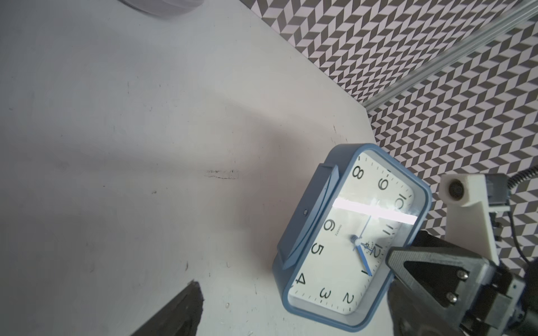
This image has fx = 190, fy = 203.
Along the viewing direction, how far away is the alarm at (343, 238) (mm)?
approx. 178mm
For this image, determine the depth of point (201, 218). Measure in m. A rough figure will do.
approx. 0.17m
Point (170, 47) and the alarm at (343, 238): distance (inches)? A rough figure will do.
approx. 10in
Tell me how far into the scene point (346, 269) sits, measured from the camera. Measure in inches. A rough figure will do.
approx. 7in
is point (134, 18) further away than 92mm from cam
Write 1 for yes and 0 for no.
1
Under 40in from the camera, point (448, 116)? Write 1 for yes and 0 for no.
1
